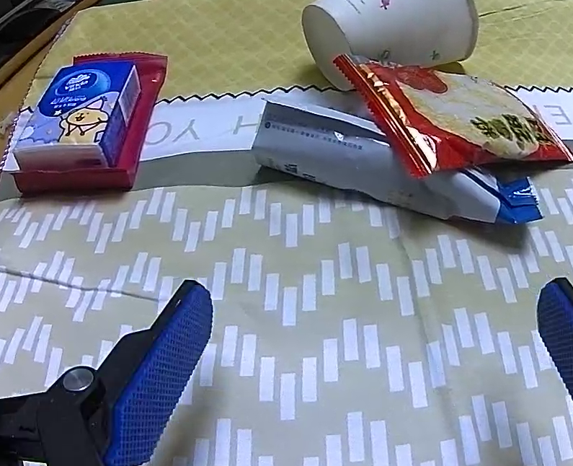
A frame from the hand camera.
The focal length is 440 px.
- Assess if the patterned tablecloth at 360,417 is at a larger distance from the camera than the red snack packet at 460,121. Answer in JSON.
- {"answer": false}
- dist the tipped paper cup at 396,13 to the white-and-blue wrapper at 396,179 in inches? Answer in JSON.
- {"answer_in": 3.8}
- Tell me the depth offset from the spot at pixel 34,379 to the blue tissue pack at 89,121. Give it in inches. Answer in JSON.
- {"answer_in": 2.0}
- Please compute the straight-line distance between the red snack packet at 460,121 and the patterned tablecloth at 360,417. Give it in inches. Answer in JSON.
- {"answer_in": 4.9}
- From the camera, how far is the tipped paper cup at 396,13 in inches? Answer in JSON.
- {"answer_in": 8.0}
